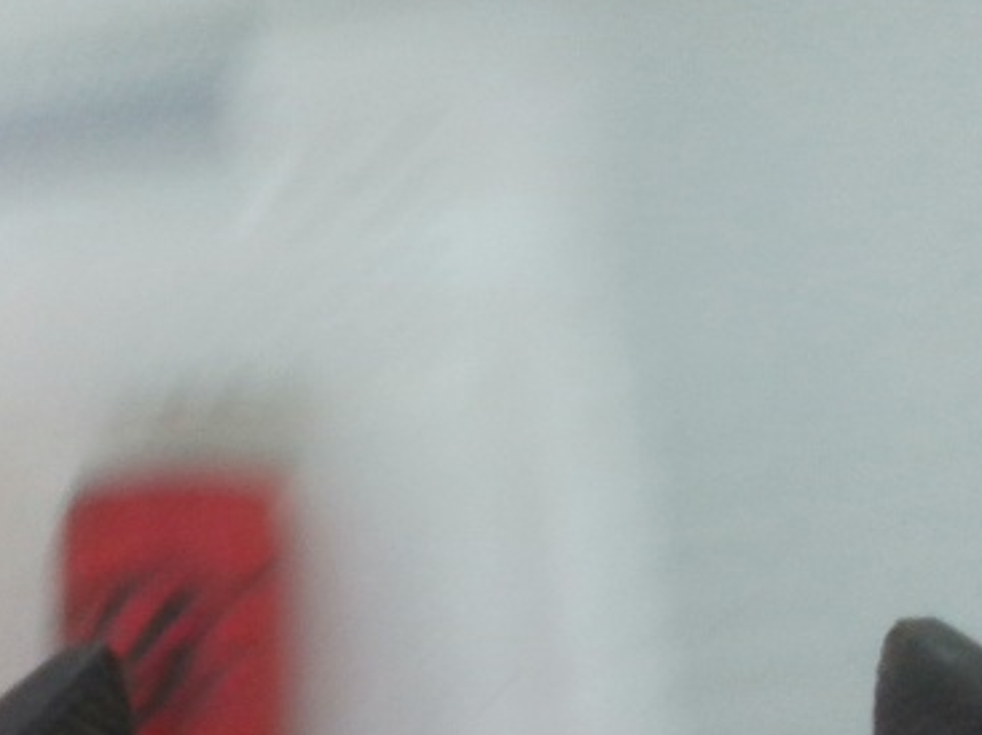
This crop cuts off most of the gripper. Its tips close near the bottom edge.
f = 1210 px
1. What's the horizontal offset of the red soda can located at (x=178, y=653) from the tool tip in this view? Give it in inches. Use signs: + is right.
-2.7
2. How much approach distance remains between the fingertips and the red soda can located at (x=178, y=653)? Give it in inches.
5.3
